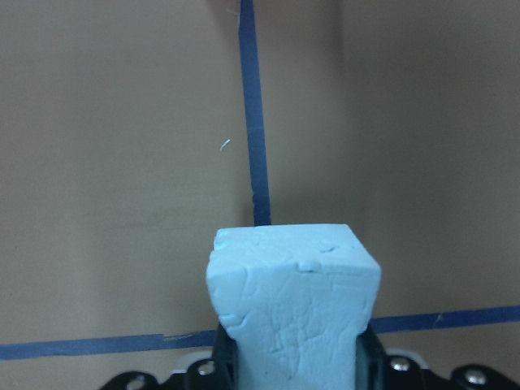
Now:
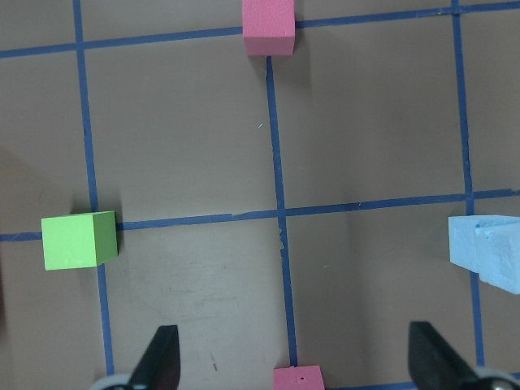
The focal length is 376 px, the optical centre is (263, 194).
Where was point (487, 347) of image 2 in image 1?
out of view
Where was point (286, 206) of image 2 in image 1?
hidden
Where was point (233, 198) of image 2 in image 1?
[169, 301]
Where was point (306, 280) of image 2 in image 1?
out of view
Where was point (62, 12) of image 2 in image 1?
out of view
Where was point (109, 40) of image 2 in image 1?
out of view
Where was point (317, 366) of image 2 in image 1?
out of view
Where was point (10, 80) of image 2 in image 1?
out of view
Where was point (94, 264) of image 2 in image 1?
out of view
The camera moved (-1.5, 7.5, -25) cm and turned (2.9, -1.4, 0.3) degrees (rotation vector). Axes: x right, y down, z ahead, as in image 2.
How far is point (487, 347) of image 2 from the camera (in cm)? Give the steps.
In image 1: out of view, so can't triangulate
Depth ≈ 48.3 cm
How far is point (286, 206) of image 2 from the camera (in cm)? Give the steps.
In image 1: hidden, so can't triangulate
Depth ≈ 48.4 cm
